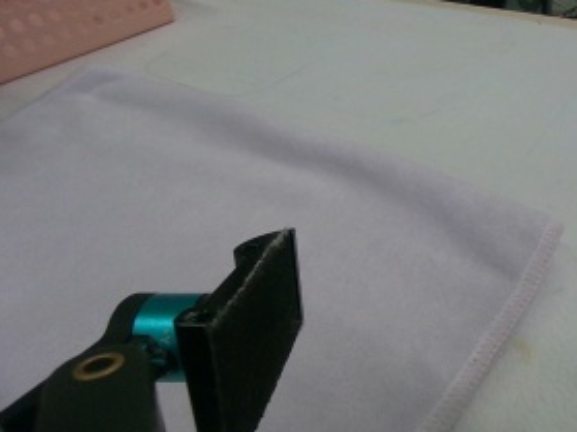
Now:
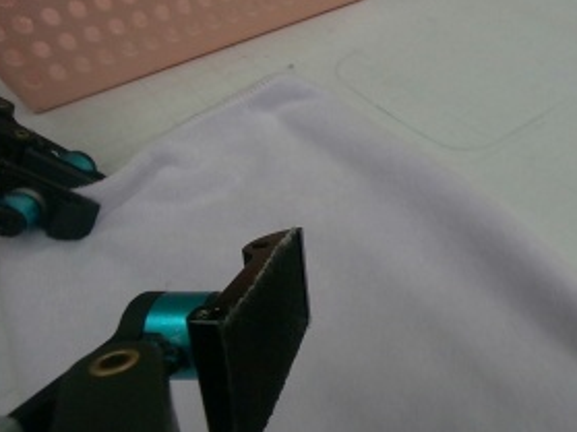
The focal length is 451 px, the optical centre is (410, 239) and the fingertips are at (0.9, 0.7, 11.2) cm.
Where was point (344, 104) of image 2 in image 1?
[150, 83]
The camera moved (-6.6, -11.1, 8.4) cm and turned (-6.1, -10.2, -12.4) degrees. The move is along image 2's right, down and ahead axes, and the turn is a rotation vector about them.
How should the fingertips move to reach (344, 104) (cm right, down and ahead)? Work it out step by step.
Match in image 1: (150, 83)
Lens distortion: small
Corrected for the turn = (150, 83) rotated by (6.1, 10.2, 12.4) degrees = (280, -2)
Disparity in y = -2 - 104 = -106 px
Pixels from centre = -2 - 239 = -241 px
Depth = (focal length * move down - pixels from centre * move ahead) / disparity = (451 * (-11.1) - (-241) * 8.4) / (-106) = (-5006.1 - (-2024.4)) / (-106) = -2981.7 / (-106) = 28.1 cm
Right of the camera = (x - centre x) * depth / focal length = (344 - 410) * 28.1 / 451 = -4.1 cm
Down from the camera = (y - centre y) * depth / focal length = (104 - 239) * 28.1 / 451 = -8.4 cm
Offset = (right, down, depth) - fingertips = (-4.1, -8.4, 28.1) - (0.9, 0.7, 11.2) = (-5.0, -9.1, 16.9) cm
Between the fingers? no
